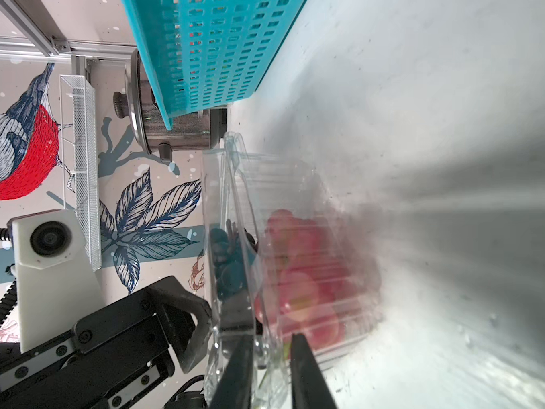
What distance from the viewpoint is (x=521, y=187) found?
69 mm

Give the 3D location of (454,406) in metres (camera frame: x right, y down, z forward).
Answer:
(0.062, 0.064, 0.096)

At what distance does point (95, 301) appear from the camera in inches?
7.99

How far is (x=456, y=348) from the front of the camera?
9.3 cm

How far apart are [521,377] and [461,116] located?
6.9cm

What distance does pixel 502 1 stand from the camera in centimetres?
6.7

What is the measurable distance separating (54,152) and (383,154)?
866 millimetres

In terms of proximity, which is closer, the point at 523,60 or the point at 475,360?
the point at 523,60

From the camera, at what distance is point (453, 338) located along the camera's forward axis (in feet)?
0.307

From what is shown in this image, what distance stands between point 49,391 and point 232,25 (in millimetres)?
240

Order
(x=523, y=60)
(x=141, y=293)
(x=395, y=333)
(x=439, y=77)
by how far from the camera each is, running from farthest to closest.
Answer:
(x=141, y=293) > (x=395, y=333) > (x=439, y=77) > (x=523, y=60)

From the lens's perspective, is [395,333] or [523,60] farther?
[395,333]

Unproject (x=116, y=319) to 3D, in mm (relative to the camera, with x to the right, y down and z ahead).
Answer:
(-112, 77, 196)

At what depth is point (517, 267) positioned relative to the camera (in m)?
0.073

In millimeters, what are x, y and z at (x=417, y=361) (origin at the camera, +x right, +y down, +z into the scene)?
(57, 58, 110)

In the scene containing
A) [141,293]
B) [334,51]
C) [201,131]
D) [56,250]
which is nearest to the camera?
[334,51]

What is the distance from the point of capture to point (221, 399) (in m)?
0.068

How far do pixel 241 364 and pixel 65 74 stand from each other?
0.905 meters

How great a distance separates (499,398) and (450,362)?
0.015 meters

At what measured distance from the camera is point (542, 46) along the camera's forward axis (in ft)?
0.200

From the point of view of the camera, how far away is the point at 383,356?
13.0cm

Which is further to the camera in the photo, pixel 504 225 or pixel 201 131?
pixel 201 131

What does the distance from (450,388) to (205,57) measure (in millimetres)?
224
